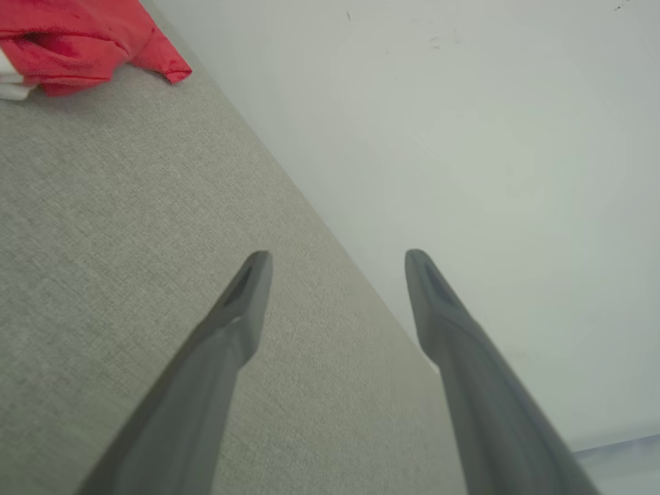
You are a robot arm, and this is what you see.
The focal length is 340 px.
- Could you work out the distance between the point at (609, 357) and the garment at (50, 34)? Answer in mm.
- About 1134 mm, straight-line.
- Could you work out the distance between the point at (261, 87) and the point at (351, 181)? Answer in mm.
- About 229 mm, straight-line.
- Could you work out the distance between the point at (621, 463) and the point at (328, 326)? Answer in mm.
- About 1298 mm, straight-line.
- Could you work out the distance between the point at (372, 292) and the point at (29, 23)? Answer in mm.
- About 442 mm, straight-line.
- How far back from the lens is the garment at (50, 34)? Answer in mm.
- That's 177 mm.
